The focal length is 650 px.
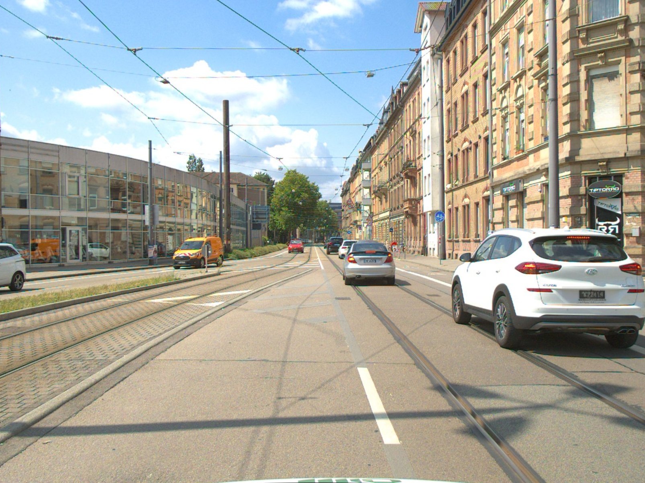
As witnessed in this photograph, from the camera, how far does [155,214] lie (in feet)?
141

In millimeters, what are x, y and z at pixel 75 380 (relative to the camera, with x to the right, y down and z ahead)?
(-2699, 1456, 7101)

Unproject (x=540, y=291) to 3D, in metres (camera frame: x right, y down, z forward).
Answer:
(2.81, 0.61, 8.42)

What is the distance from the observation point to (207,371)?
7.55 meters

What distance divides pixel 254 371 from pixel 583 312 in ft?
13.6

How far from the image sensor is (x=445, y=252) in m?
44.0

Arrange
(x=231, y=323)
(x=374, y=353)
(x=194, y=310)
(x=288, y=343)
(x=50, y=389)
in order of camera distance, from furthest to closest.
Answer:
(x=194, y=310) > (x=231, y=323) > (x=288, y=343) > (x=374, y=353) > (x=50, y=389)

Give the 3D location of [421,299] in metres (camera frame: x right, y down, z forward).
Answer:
(2.48, 1.37, 16.24)

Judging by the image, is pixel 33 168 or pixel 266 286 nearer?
pixel 266 286

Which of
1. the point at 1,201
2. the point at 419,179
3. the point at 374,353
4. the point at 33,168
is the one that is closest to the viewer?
the point at 374,353

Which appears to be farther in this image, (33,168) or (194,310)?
(33,168)

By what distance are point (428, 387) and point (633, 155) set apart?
18597 mm

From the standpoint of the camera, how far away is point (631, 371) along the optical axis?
759cm

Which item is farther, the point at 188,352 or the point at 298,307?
the point at 298,307

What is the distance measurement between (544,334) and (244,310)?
681cm

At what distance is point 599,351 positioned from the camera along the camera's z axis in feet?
28.5

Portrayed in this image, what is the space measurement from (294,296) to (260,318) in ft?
15.6

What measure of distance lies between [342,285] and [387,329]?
970 cm

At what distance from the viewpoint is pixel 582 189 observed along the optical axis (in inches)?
924

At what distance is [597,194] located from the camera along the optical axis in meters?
23.2

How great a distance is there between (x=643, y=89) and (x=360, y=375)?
1913 centimetres

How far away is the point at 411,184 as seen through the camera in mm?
61888

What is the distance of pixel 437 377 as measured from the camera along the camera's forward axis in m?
7.16
